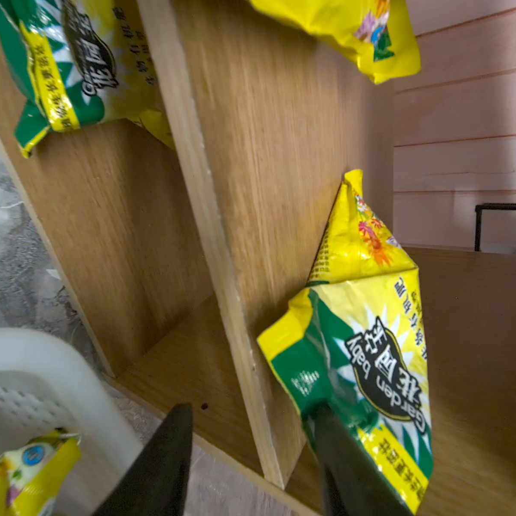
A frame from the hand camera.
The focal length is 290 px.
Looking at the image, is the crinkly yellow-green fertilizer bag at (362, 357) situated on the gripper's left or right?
right
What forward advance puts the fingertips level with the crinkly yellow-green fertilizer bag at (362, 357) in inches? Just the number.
1.0
